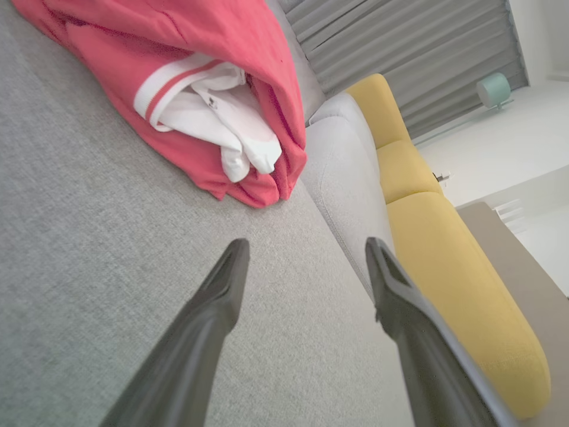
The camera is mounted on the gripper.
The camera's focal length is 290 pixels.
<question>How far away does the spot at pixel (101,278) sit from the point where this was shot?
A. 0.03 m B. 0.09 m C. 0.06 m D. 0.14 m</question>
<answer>D</answer>
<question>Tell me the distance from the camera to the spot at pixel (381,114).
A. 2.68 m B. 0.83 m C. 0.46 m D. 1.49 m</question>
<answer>A</answer>
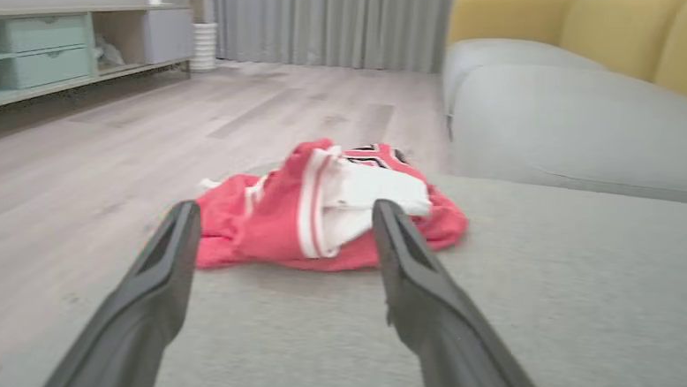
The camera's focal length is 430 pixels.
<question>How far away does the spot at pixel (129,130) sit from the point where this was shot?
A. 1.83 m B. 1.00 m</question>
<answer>A</answer>
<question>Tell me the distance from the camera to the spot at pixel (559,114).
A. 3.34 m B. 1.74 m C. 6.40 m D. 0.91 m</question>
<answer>D</answer>
